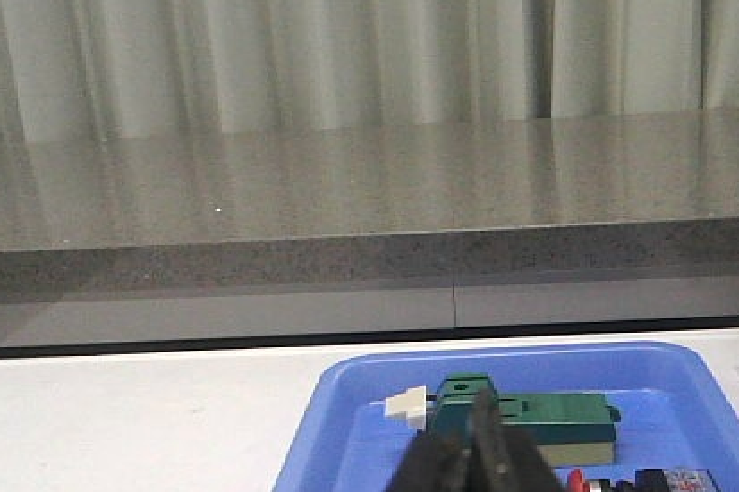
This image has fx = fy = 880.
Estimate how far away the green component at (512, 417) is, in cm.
52.2
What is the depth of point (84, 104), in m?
1.298
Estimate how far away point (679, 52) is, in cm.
118.6
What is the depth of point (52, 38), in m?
1.252
